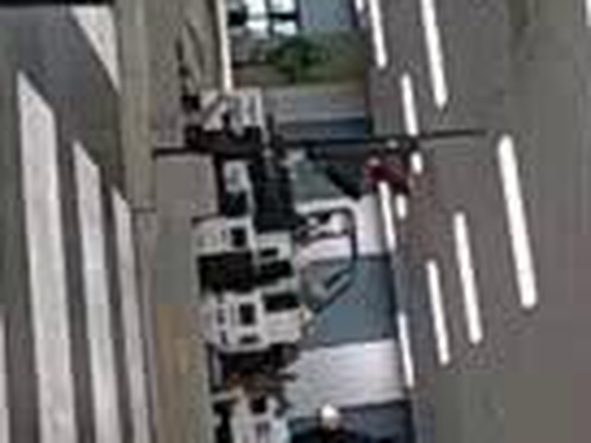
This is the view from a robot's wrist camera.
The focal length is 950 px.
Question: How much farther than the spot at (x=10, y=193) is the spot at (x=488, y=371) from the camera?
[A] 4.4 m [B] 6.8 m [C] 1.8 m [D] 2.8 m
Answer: [A]

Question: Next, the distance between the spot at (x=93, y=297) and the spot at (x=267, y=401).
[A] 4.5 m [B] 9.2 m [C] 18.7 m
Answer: [A]

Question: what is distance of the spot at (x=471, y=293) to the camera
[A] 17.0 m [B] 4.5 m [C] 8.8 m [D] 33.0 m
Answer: [C]

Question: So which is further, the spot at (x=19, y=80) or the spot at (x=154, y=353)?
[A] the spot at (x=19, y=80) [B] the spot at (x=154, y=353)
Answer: [B]

